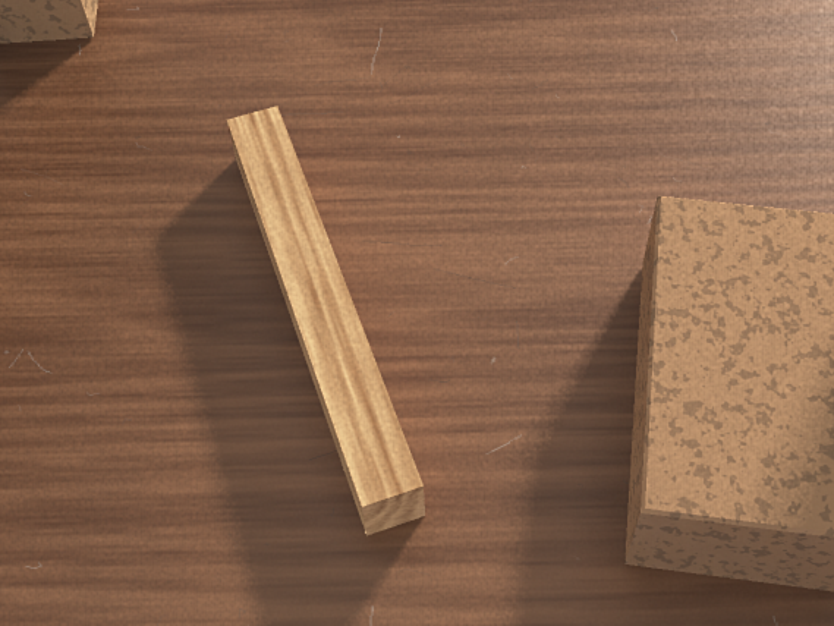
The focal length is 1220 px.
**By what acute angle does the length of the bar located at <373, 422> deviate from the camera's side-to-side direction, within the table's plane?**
71°

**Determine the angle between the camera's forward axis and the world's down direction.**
32°

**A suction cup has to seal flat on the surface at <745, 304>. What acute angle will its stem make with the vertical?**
0°

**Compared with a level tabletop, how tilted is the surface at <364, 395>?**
0°

